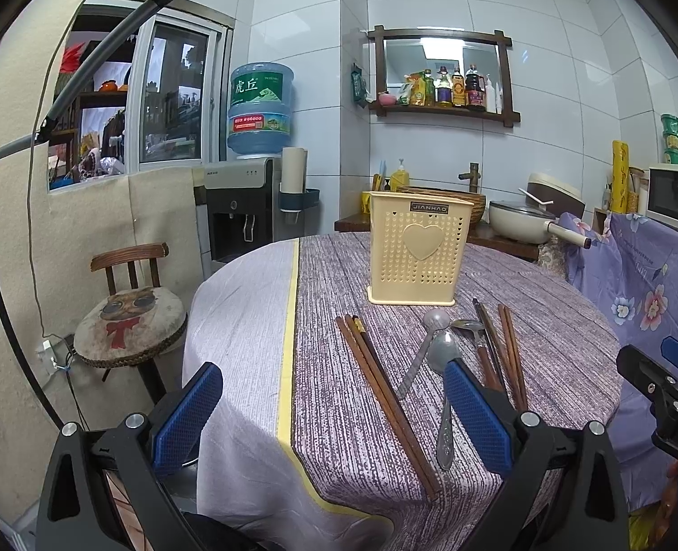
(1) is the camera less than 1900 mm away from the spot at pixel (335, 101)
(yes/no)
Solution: yes
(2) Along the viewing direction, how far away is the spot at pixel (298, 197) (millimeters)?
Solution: 939 mm
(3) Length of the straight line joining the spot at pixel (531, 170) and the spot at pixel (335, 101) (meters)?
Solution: 0.997 m
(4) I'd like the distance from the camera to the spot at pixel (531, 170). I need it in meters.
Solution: 1.056 m
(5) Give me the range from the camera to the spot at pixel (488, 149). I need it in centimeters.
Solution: 111.7 cm
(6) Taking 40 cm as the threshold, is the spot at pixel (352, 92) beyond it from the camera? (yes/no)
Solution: yes
